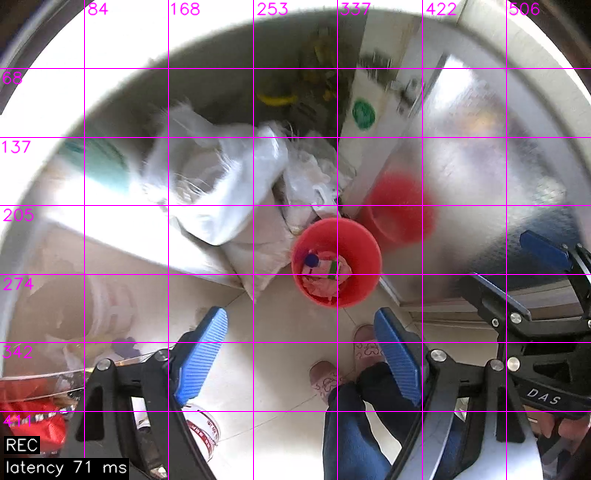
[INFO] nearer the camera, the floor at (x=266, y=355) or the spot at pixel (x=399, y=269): the spot at pixel (x=399, y=269)
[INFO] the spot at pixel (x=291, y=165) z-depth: 421 mm
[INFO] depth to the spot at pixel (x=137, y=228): 188 mm
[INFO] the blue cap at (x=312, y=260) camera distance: 696 mm
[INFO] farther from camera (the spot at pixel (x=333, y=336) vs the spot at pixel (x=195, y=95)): the spot at pixel (x=333, y=336)
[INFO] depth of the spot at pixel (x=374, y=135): 317 mm
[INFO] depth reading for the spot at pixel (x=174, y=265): 262 mm
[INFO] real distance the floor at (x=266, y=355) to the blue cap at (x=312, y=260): 352 mm
